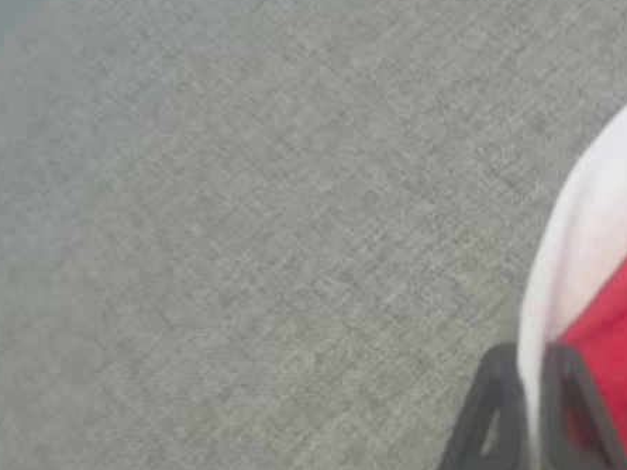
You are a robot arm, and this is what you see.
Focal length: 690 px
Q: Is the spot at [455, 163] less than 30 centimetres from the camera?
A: Yes.
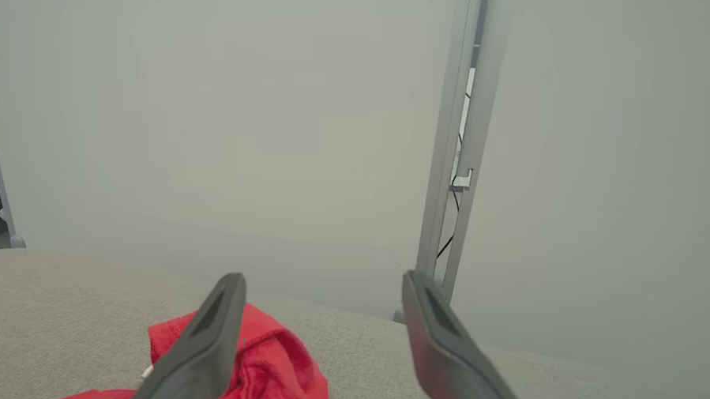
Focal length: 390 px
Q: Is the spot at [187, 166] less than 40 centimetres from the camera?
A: No.
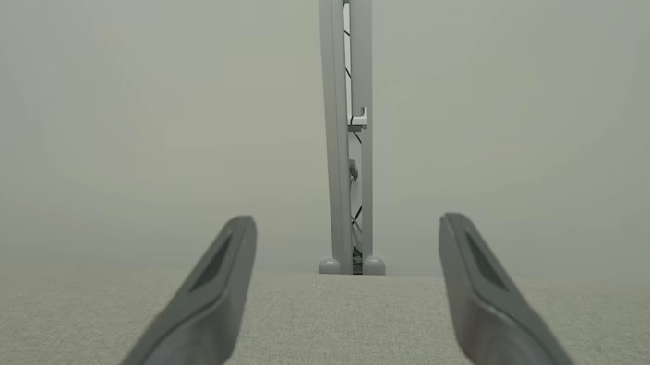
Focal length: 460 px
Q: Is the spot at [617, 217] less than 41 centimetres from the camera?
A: No.
